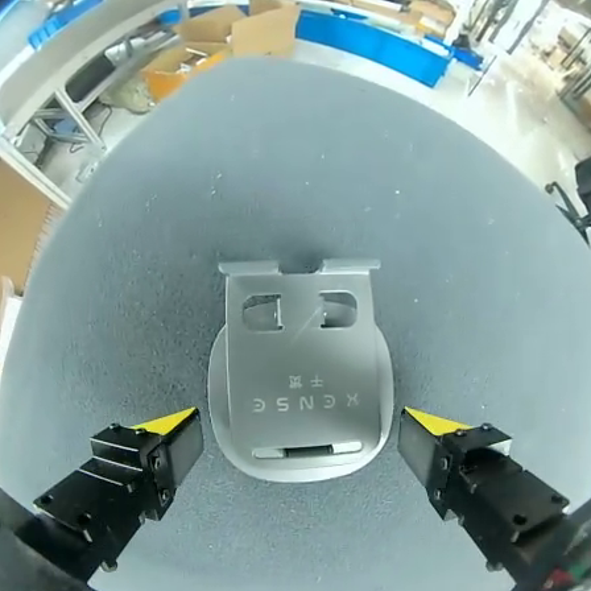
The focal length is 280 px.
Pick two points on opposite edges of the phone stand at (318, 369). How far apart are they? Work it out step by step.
True size ≈ 8.6 cm
Edge pixels: (208, 374), (391, 367)
Size in the image = √((391 − 208)² + (374 − 367)²) = 183 px
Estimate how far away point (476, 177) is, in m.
0.152
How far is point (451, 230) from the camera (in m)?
0.142
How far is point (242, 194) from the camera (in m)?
0.137
